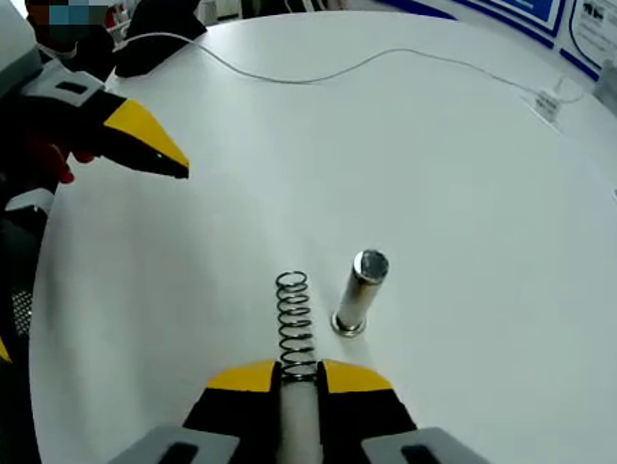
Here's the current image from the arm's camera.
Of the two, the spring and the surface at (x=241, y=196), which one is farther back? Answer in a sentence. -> Depth comparison of the spring and the surface at (x=241, y=196): the farther is the surface at (x=241, y=196).
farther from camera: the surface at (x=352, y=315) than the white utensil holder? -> The camera can't see the white utensil holder from here.
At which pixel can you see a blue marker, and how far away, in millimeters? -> I don't see any blue marker in this image.
